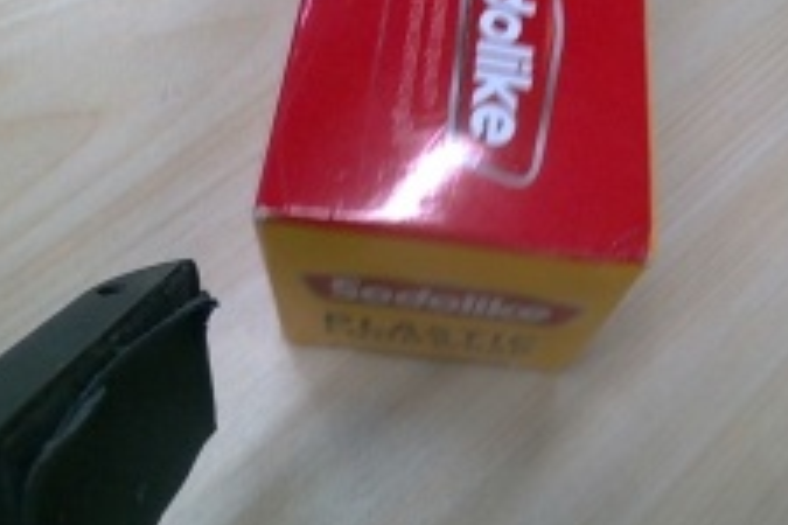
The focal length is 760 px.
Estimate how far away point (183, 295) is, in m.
0.088
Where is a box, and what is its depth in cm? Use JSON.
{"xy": [453, 204], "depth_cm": 9.6}
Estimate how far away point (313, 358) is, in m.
0.137
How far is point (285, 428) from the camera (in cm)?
13.1
